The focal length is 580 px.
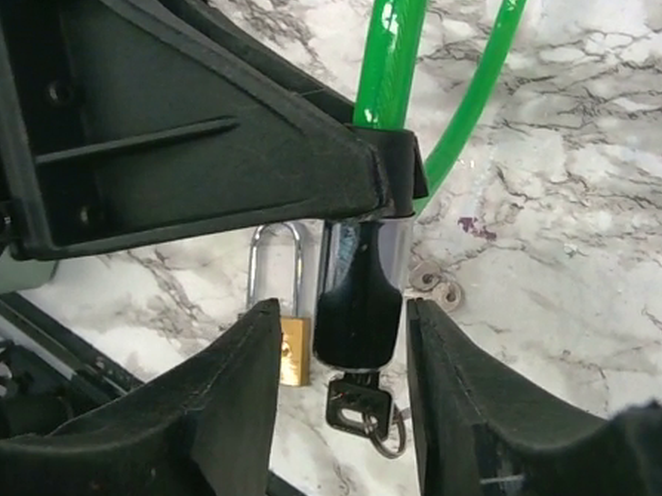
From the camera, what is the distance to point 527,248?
324mm

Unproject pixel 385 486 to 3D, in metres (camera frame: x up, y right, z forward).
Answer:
(-0.150, 0.035, 0.365)

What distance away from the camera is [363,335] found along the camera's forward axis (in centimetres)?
13.8

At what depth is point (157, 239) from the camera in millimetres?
139

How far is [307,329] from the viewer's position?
15.56 inches

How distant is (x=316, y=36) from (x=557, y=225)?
0.702 feet

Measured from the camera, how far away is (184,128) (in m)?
0.133

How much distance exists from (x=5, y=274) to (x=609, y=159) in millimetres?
472

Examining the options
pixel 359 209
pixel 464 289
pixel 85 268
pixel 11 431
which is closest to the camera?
pixel 359 209

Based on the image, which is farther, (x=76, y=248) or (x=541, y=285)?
(x=541, y=285)

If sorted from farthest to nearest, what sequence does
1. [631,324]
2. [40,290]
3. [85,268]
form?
[40,290] → [85,268] → [631,324]

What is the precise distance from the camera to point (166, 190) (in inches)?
5.58

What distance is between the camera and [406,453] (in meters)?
0.353

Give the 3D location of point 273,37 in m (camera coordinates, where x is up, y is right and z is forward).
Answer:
(0.155, -0.042, 0.427)

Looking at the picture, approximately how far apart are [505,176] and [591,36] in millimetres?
90

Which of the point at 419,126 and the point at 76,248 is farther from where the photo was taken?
the point at 419,126

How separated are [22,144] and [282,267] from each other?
0.283 m

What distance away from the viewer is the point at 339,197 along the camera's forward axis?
125 mm

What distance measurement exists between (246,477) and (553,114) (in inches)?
11.04

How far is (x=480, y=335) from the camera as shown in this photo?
1.103 ft

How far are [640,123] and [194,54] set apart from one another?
0.257m

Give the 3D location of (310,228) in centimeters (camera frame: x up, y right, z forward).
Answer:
(1.3, -1.4, 40.2)

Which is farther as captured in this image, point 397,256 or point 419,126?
point 419,126
